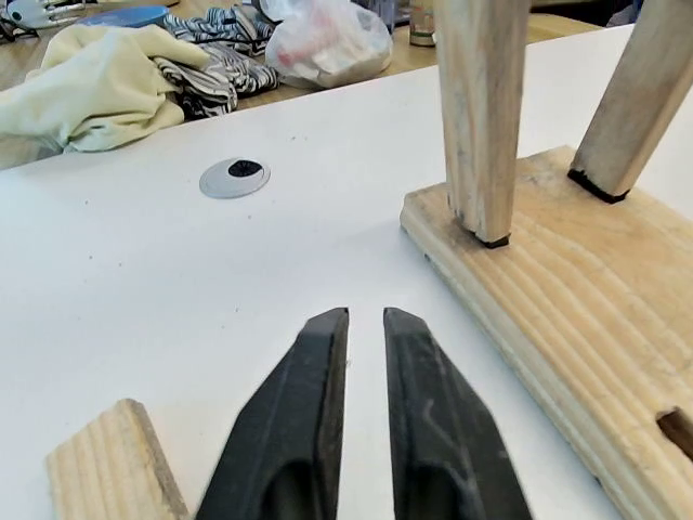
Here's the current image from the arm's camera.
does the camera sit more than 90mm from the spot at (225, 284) yes
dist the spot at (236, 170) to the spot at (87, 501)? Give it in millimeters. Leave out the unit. 249
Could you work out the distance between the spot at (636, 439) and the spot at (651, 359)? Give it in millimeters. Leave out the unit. 36
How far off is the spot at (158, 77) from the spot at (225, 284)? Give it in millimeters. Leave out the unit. 274
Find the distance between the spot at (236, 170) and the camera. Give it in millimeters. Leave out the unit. 292
